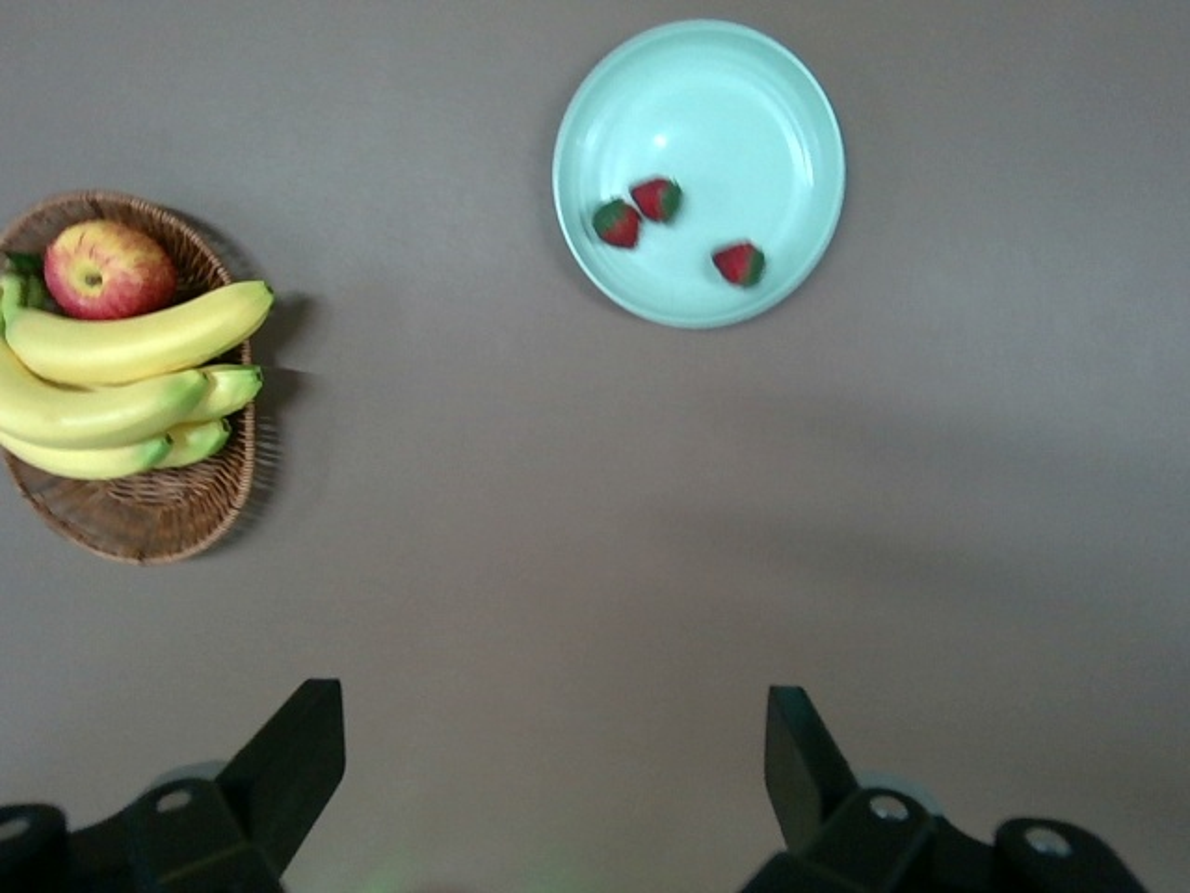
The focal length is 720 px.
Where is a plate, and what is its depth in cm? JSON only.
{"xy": [744, 112], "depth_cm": 50.2}
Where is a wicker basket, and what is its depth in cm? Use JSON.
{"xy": [151, 533], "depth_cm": 57.7}
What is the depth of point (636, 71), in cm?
49.4
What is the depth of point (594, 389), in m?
0.56
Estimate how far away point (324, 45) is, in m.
0.51
